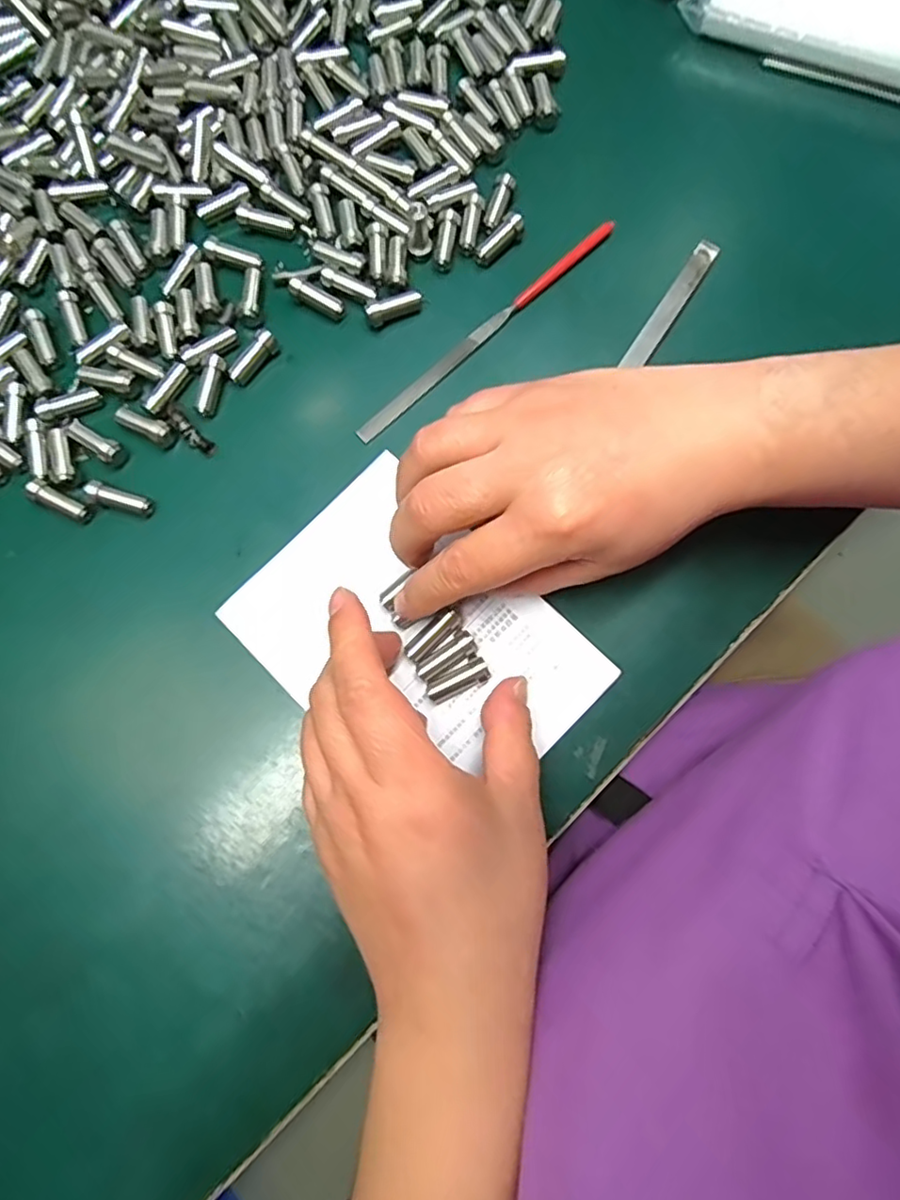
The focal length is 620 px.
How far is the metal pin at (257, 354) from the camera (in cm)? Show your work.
Edge pixels: (274, 336), (230, 381)
True span ≈ 2.9 cm
Span in the image = √((274 - 230)² + (381 - 336)²) = 63 px
Depth = focal length × true span / span in the image = 620 × 2.9 / 63 = 28.5 cm
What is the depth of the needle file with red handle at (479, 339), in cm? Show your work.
Edge pixels: (360, 439), (612, 223)
True span ≈ 15.6 cm
Span in the image = √((612 - 360)² + (439 - 223)²) = 332 px
Depth = focal length × true span / span in the image = 620 × 15.6 / 332 = 29.1 cm
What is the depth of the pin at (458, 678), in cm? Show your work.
Edge pixels: (427, 698), (485, 664)
True span ≈ 2.8 cm
Span in the image = √((485 - 427)² + (698 - 664)²) = 67 px
Depth = focal length × true span / span in the image = 620 × 2.8 / 67 = 25.9 cm
